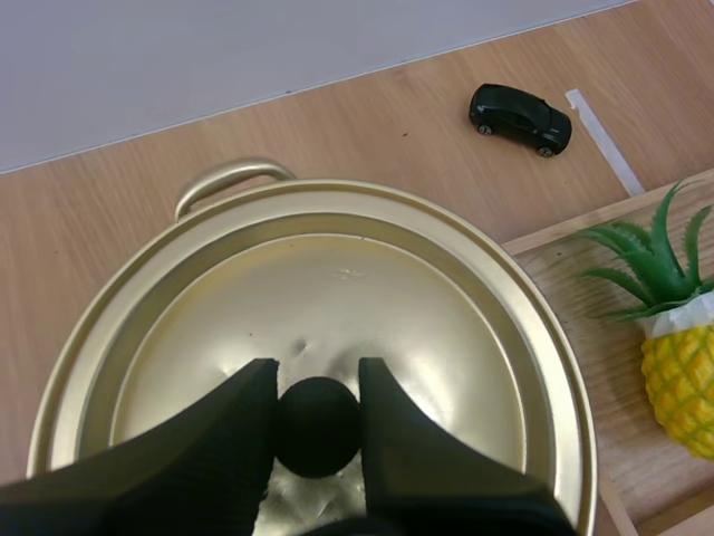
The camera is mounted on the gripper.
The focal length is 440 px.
### What's the as-the-crow-flies distance from the black knob at pixel [318, 437] to the surface at [336, 64], in cm? Digits only.
24.8

### What's the as-the-crow-flies distance from the surface at [281, 442] to the surface at [193, 46], in cm? Digits only.
25.0

### What's the as-the-crow-flies distance from the surface at [438, 130] to the surface at [509, 189], in cm? Digits only.
6.0

### What's the as-the-crow-flies distance from the surface at [634, 491] to the surface at [90, 194], in cm? Digits only.
33.7

